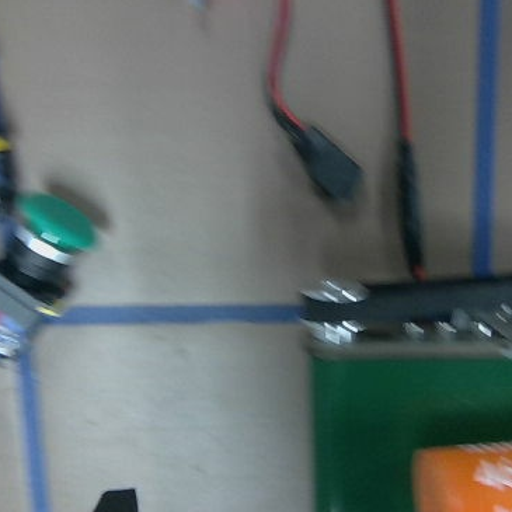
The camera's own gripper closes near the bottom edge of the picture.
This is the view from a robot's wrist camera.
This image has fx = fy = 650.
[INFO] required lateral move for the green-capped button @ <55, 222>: left
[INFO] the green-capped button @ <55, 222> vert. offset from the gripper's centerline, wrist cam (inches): up: 2.4
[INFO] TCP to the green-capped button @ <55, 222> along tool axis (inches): 6.4
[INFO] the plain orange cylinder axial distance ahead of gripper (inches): 4.6
